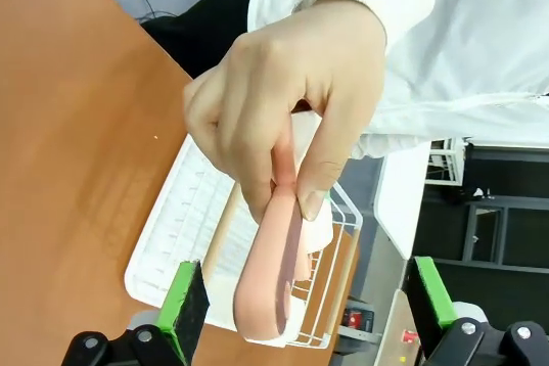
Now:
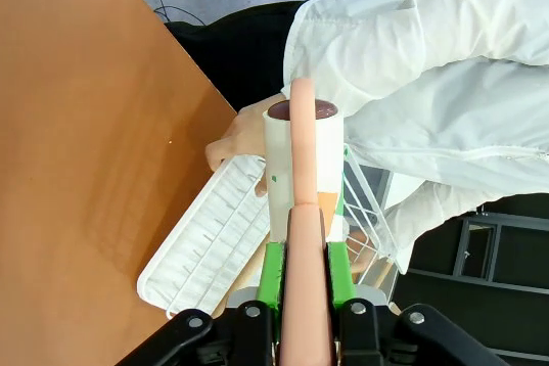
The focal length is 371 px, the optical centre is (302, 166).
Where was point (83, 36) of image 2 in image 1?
[67, 46]
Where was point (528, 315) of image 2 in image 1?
[539, 296]
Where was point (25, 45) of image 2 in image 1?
[15, 58]
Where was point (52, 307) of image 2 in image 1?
[52, 295]
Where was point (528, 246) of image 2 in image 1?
[535, 227]
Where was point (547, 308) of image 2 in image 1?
out of view
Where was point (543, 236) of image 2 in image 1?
out of view
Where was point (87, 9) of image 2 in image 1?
[69, 21]
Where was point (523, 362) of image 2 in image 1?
hidden
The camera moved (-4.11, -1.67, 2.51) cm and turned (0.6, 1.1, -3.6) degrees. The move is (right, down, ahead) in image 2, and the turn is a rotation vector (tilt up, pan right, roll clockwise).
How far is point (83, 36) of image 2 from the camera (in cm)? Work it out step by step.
Same point in image 1: (67, 46)
Lens distortion: too large to triangulate
Depth by eye ≈ 34.6 cm
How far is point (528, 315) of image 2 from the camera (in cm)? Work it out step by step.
Same point in image 1: (539, 296)
Lens distortion: too large to triangulate
Depth by eye ≈ 377.4 cm
